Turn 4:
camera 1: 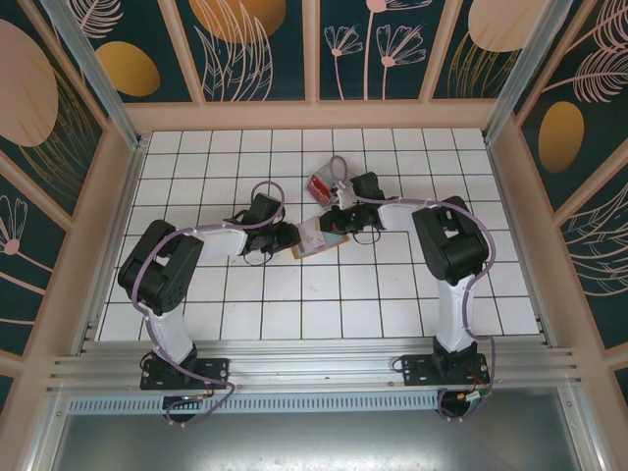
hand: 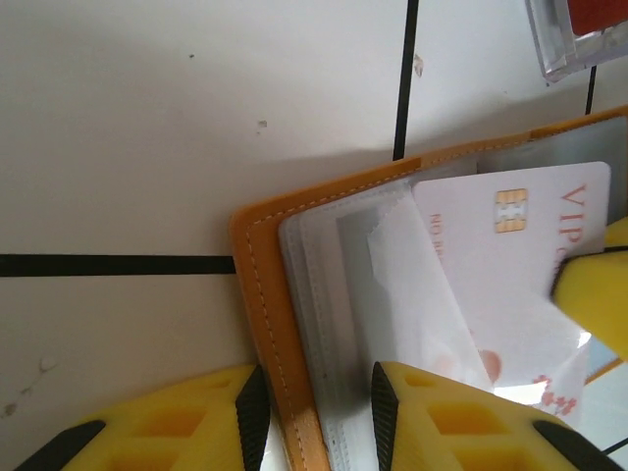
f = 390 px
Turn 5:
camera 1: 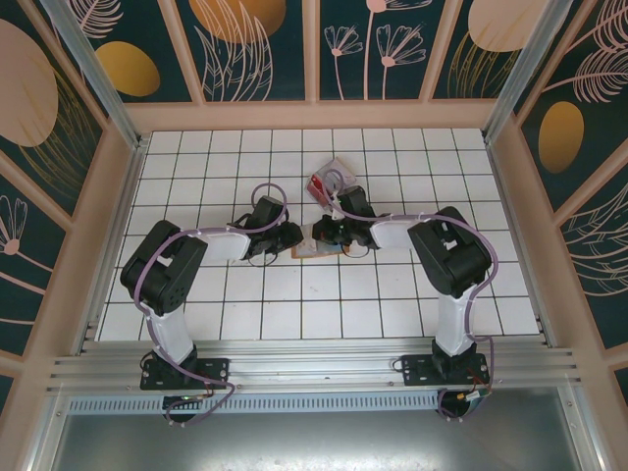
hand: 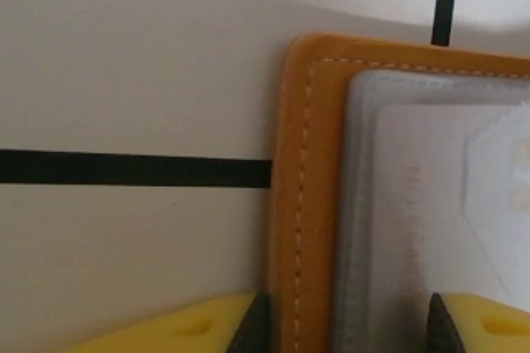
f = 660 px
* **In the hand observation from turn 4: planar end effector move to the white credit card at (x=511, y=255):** 5 centimetres right / 2 centimetres up.
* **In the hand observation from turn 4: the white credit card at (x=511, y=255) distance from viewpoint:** 11 centimetres.
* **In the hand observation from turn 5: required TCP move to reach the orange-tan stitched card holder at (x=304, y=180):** 1 centimetre left / 2 centimetres up / 1 centimetre forward.
